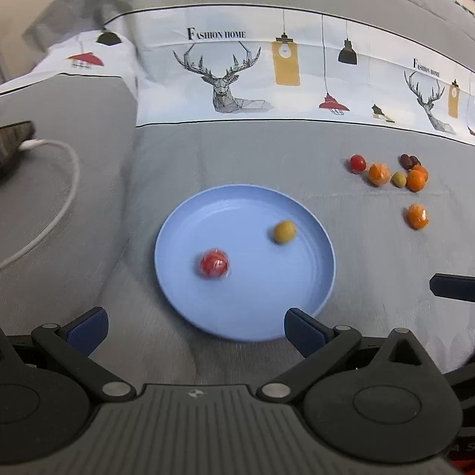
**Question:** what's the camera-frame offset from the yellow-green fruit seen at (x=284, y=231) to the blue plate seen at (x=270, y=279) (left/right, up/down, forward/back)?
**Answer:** Left: 2.2 cm; down: 5.4 cm; back: 1.8 cm

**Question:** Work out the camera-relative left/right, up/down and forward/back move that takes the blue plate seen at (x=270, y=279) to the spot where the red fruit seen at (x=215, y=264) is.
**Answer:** Left: 6.2 cm; up: 1.8 cm; back: 1.2 cm

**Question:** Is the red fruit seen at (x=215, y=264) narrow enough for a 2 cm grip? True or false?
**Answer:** False

